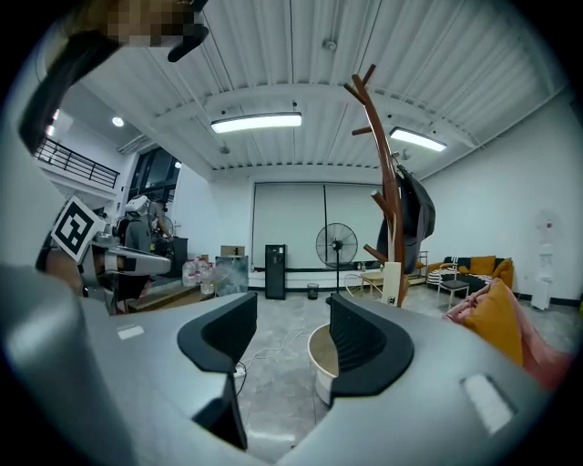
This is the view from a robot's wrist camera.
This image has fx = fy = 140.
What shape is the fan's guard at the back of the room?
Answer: The fan's guard is round.
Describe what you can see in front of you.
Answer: Past my black gripper jaws is a bright white-walled room with a wooden coat stand, a standing fan, a pale bin, some chairs and yellow cushions, with equipment off to the left.
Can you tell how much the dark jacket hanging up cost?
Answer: No, the photo can't show its price.
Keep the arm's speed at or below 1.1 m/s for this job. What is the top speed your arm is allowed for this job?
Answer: My arm's top speed for this job is 1.1 m/s.
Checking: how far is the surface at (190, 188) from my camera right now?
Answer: 3.15 metres
